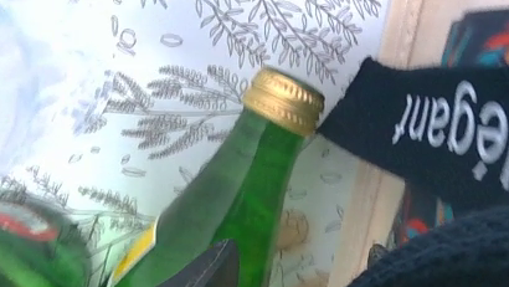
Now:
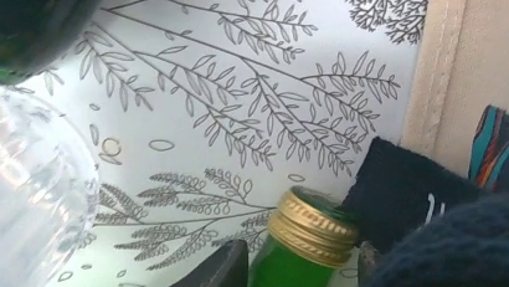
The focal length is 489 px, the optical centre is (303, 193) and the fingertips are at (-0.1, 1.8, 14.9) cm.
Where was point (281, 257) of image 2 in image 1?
[254, 125]
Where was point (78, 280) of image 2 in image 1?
[86, 163]
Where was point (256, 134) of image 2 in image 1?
[254, 38]
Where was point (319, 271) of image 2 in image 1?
[289, 137]
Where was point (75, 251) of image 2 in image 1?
[86, 135]
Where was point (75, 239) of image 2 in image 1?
[86, 123]
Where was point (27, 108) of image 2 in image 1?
out of view
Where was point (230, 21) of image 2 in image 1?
out of view
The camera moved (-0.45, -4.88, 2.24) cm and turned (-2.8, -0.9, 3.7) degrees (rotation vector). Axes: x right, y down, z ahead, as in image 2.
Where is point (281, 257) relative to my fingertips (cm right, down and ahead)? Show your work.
Match in image 1: (254, 125)
Lens distortion: small
Without the rotation = (254, 125) rotated by (2.8, 0.9, -3.7) degrees = (256, 104)
Parallax in y = 104 - 257 = -153 px
Pixels from centre = 104 - 193 = -89 px
Depth = (focal length * move down - pixels from centre * move ahead) / parallax = (489 * (-4.88) - (-89) * 2.24) / (-153) = (-2386.32 - (-199.36)) / (-153) = -2186.96 / (-153) = 14.3 cm
Right of the camera = (x - centre x) * depth / focal length = (281 - 303) * 14.3 / 489 = -0.6 cm
Down from the camera = (y - centre y) * depth / focal length = (257 - 193) * 14.3 / 489 = 1.9 cm
From the fingertips = (right, down, depth) - fingertips = (-0.6, 1.9, 14.3) - (-0.1, 1.8, 14.9) = (-0.5, 0.1, -0.6) cm
Between the fingers? yes
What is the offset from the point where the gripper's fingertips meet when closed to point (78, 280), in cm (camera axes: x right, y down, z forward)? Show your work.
Match in image 1: (86, 163)
Lens distortion: small
Without the rotation = (86, 163) rotated by (2.8, 0.9, -3.7) degrees = (92, 153)
Parallax in y = 153 - 280 = -127 px
Pixels from centre = 153 - 193 = -40 px
Depth = (focal length * move down - pixels from centre * move ahead) / parallax = (489 * (-4.88) - (-40) * 2.24) / (-127) = (-2386.32 - (-89.6)) / (-127) = -2296.72 / (-127) = 18.1 cm
Right of the camera = (x - centre x) * depth / focal length = (78 - 303) * 18.1 / 489 = -8.3 cm
Down from the camera = (y - centre y) * depth / focal length = (280 - 193) * 18.1 / 489 = 3.2 cm
From the fingertips = (right, down, depth) - fingertips = (-8.3, 3.2, 18.1) - (-0.1, 1.8, 14.9) = (-8.2, 1.4, 3.2) cm
Between the fingers? no
